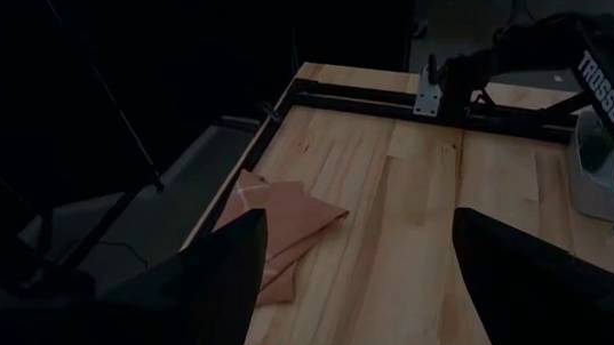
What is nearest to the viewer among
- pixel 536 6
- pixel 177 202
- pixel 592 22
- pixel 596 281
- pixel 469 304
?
pixel 596 281

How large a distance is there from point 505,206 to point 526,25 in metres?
0.330

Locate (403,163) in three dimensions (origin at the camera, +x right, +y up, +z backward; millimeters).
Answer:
(188, 17, -712)

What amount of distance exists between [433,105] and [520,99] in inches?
8.06

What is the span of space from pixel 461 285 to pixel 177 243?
139.4 centimetres

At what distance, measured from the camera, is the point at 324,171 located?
721 mm

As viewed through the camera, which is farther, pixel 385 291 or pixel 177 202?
pixel 177 202

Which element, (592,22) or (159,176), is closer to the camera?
(592,22)

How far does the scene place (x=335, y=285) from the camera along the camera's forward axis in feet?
1.841

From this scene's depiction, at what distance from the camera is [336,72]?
0.959 meters

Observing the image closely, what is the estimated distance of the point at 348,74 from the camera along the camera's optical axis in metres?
0.945

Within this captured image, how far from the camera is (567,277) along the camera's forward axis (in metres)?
0.064

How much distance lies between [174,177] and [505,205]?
168.1cm

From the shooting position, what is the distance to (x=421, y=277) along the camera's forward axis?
55.2 centimetres

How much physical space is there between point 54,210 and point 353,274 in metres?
1.833

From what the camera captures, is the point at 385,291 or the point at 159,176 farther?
the point at 159,176

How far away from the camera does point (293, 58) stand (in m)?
1.610

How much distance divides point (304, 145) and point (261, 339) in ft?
1.284

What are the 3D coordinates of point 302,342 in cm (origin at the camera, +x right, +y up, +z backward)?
(-0.6, -23.2, -51.1)

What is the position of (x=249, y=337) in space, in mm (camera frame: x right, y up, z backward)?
(-79, -230, -525)

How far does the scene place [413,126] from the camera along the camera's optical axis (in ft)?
2.577

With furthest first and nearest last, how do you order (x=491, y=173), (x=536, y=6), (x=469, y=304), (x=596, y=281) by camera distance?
(x=536, y=6) → (x=491, y=173) → (x=469, y=304) → (x=596, y=281)

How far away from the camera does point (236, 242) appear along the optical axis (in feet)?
0.266
